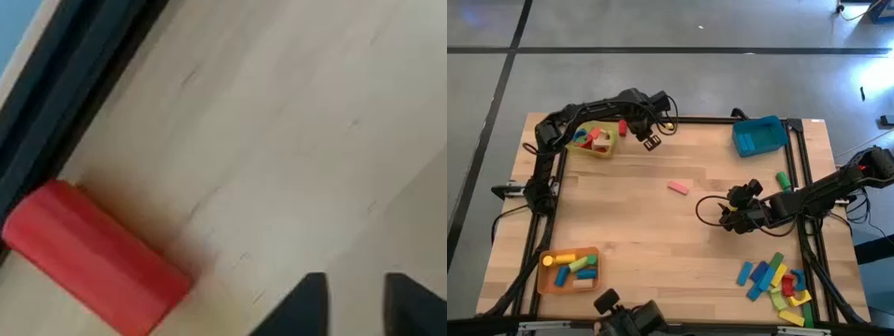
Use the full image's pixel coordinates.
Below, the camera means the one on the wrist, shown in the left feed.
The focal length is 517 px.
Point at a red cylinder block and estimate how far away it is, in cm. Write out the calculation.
Location: (94, 263)
Edges: (24, 199), (168, 313)
Span in pixels = sqrt((168 - 24)^2 + (313 - 199)^2) = 184 px
Actual span ≈ 6.3 cm
Distance = focal length * actual span / span in pixels = 517 * 6.3 / 184 = 17.7 cm
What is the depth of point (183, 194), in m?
0.183
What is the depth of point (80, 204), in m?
0.182
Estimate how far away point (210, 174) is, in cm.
17.9
